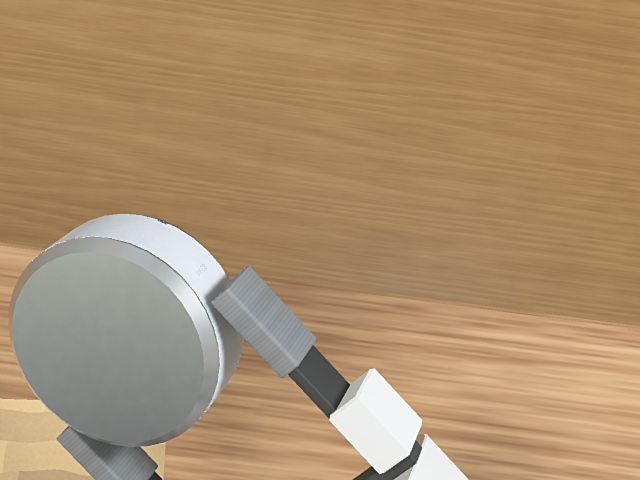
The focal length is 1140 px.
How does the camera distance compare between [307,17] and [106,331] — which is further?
[307,17]

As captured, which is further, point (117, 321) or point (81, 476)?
point (81, 476)

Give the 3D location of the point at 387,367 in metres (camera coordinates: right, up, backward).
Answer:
(0.032, -0.060, -0.540)

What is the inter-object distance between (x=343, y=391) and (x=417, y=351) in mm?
127

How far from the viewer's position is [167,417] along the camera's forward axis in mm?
421

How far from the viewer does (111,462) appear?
0.448m

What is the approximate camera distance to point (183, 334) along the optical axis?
0.407m

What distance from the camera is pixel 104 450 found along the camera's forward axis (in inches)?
17.69

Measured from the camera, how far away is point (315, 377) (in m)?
0.412

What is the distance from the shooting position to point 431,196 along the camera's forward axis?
1497 mm

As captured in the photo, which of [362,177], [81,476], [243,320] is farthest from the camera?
[362,177]

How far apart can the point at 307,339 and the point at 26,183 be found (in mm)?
1124

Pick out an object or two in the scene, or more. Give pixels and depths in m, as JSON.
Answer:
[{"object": "can", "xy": [124, 330], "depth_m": 0.413}]

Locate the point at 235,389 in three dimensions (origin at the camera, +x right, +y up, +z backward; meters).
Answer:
(-0.040, -0.070, -0.535)

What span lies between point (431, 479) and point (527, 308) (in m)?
1.090

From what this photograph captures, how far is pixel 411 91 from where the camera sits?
151.6 cm

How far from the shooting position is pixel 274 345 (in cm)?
40.4

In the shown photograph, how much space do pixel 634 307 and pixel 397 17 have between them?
0.494m
